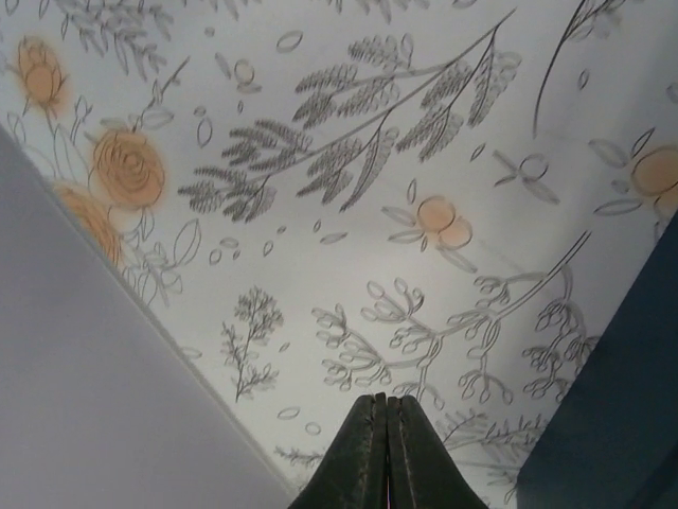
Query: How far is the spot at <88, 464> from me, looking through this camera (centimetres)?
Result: That's 18.6 centimetres.
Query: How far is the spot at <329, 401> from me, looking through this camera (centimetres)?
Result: That's 17.3 centimetres.
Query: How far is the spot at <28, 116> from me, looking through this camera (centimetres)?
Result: That's 16.4 centimetres.
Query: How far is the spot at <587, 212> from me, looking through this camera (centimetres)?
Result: That's 11.6 centimetres.
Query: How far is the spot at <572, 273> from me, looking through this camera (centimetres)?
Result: That's 12.4 centimetres.
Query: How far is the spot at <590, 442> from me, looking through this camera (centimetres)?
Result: That's 11.6 centimetres.
